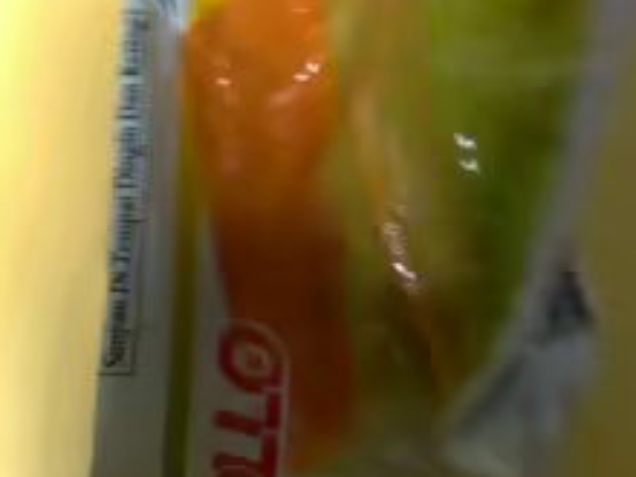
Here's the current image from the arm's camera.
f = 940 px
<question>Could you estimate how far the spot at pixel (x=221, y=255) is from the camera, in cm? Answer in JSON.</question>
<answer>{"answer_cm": 8.8}</answer>
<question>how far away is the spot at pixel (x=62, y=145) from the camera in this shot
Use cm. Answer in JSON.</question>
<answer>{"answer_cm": 10.0}</answer>
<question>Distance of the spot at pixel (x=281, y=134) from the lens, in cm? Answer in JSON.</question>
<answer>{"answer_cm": 9.1}</answer>
